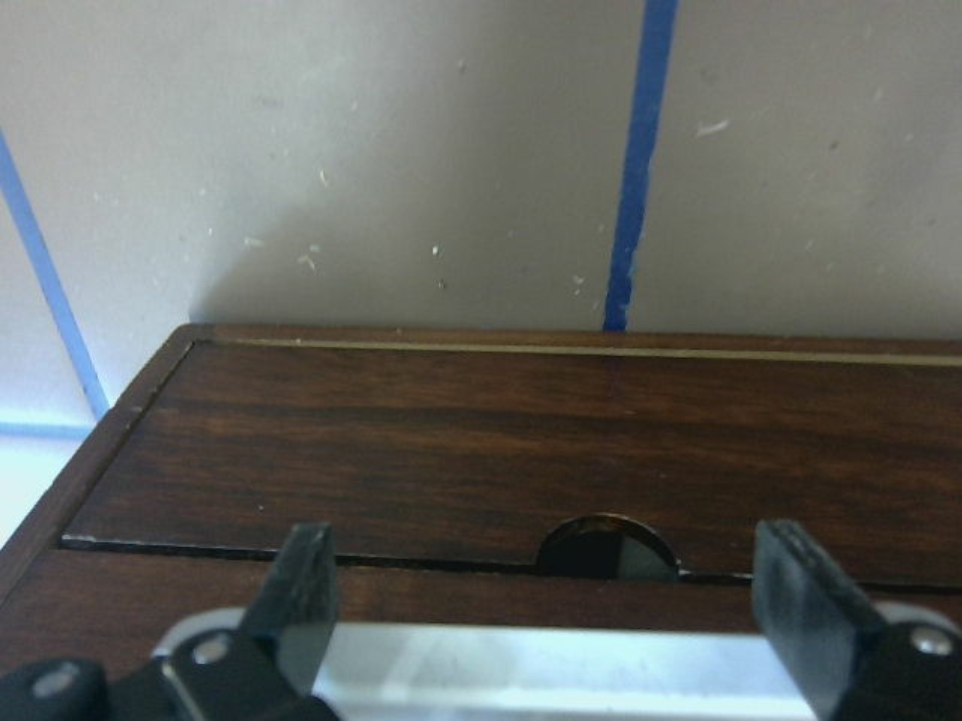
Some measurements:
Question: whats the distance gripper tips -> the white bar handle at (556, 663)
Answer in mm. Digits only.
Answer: 34

